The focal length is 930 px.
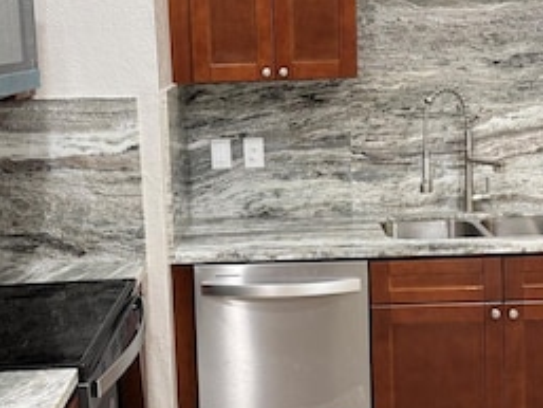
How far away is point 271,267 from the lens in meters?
3.13

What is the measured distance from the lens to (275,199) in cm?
366

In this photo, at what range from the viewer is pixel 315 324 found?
3146mm

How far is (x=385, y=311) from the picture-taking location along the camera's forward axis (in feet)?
10.3

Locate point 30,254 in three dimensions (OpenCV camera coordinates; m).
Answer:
(-0.79, 0.17, 3.09)

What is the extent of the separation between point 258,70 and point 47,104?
0.73 m

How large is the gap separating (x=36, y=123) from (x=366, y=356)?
1341mm

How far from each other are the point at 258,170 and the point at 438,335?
3.17 feet

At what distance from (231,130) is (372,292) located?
90cm

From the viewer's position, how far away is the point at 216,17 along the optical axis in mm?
3200

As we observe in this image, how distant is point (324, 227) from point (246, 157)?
0.43 meters

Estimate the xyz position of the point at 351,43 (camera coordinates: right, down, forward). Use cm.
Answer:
(28, -56, 323)

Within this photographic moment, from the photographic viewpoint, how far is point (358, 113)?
11.9ft

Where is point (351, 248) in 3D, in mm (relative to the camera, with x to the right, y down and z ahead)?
(271, 147, 3132)

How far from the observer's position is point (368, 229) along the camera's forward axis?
3416 mm

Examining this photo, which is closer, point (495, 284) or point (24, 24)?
point (24, 24)

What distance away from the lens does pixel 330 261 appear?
313 cm

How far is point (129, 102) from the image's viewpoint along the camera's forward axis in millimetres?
2972

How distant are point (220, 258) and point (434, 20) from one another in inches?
50.3

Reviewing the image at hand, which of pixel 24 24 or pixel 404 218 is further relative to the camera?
pixel 404 218

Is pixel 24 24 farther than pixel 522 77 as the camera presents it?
No
